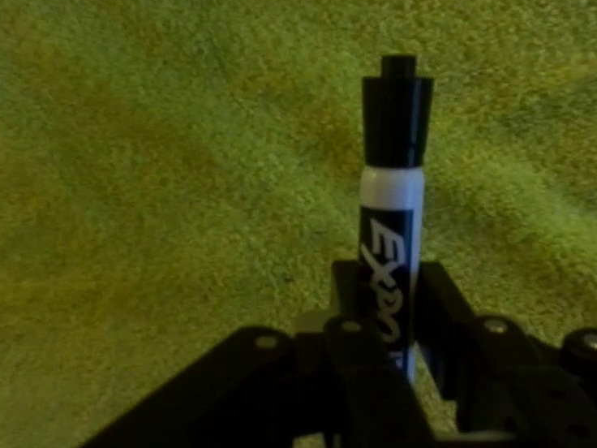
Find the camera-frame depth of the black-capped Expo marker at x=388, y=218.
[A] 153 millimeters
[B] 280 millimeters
[A] 153 millimeters
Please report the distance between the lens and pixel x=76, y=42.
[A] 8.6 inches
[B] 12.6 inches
[A] 8.6 inches
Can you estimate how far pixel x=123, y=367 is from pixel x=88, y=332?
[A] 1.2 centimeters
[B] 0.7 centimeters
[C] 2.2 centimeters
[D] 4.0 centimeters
[C] 2.2 centimeters
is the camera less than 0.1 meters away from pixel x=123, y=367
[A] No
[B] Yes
[A] No
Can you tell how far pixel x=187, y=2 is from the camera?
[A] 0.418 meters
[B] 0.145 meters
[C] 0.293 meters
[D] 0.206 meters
[D] 0.206 meters
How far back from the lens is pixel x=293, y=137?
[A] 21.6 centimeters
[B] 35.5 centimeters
[A] 21.6 centimeters
